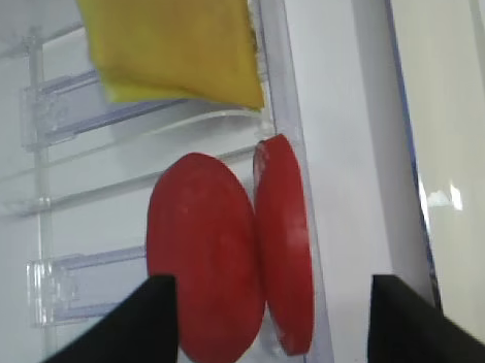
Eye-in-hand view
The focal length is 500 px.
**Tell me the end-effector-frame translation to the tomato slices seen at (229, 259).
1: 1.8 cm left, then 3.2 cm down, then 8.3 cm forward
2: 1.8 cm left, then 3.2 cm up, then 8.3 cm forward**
1

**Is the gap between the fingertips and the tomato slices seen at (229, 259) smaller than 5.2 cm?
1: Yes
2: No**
2

